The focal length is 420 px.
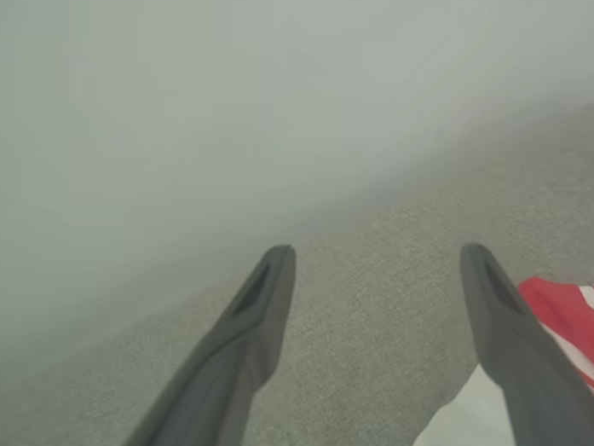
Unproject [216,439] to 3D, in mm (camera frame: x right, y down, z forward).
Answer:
(-12, 33, 66)

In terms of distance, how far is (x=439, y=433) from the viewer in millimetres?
207

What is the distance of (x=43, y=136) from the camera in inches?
15.87

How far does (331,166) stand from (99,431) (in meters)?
0.34

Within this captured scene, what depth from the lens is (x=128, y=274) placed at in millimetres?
522

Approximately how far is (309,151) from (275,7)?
0.509 ft

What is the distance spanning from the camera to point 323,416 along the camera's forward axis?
0.23 meters

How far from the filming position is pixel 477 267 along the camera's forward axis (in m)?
0.09

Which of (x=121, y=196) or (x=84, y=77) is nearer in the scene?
(x=84, y=77)

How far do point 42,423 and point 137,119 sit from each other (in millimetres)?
253

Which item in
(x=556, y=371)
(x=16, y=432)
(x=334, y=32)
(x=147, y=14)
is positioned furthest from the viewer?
(x=334, y=32)

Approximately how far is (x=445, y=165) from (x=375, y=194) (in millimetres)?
111

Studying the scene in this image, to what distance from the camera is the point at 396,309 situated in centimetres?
27.3

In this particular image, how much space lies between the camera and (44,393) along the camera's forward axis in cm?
30.4

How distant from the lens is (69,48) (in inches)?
14.43

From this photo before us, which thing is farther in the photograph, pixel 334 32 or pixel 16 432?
pixel 334 32

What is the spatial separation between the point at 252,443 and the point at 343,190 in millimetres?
354

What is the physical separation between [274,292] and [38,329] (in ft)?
1.76

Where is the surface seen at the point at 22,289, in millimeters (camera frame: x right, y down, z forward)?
(-282, 70, 496)

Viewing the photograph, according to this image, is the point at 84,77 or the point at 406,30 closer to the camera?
the point at 84,77

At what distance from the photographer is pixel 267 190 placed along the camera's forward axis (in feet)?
1.66

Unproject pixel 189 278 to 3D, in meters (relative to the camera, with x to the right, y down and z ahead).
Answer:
(-0.129, 0.068, 0.551)

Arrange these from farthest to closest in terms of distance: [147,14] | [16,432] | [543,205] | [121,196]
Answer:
[121,196], [147,14], [543,205], [16,432]
